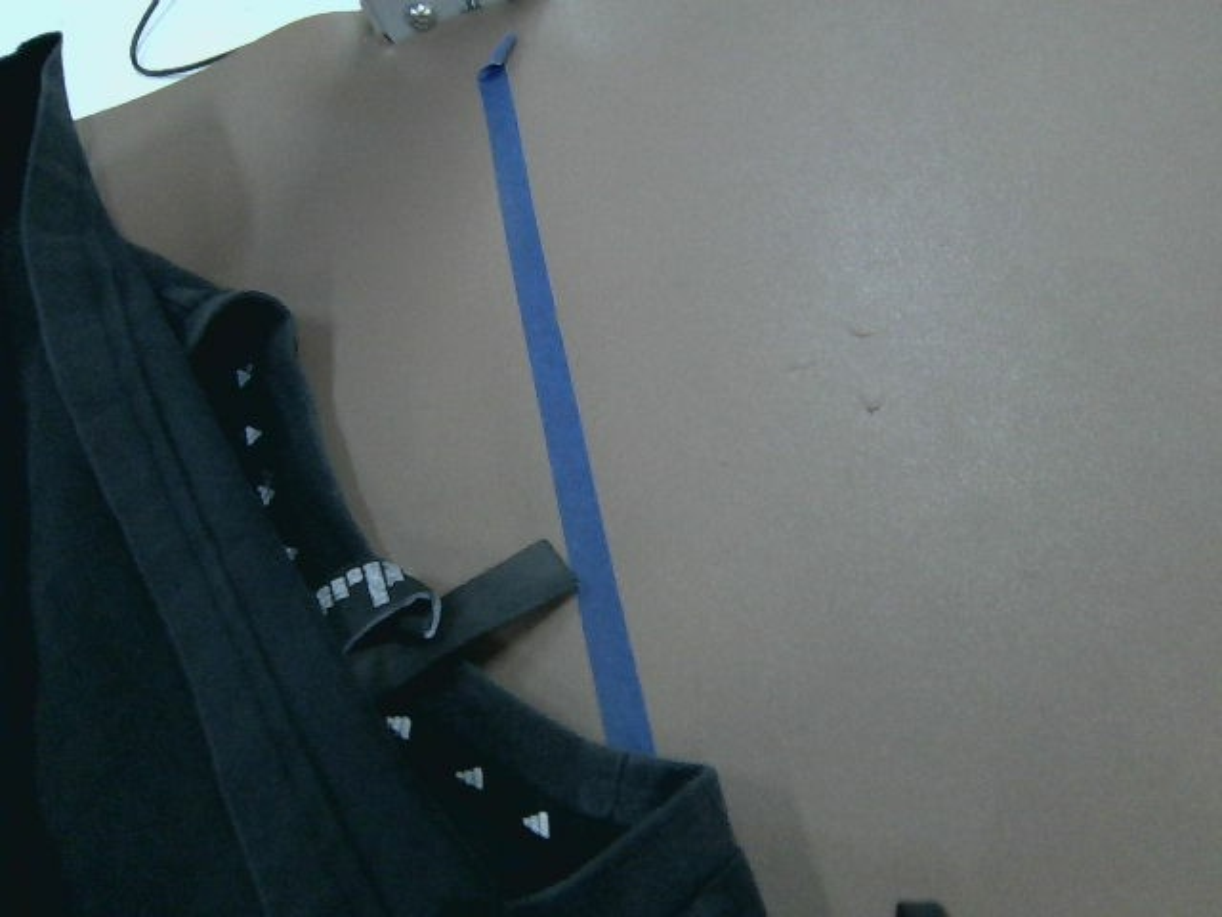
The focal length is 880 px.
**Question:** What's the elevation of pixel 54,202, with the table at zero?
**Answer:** roughly 29mm

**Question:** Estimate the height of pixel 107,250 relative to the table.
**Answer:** roughly 18mm

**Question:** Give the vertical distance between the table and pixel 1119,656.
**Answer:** roughly 0mm

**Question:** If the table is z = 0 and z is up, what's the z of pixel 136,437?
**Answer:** roughly 16mm

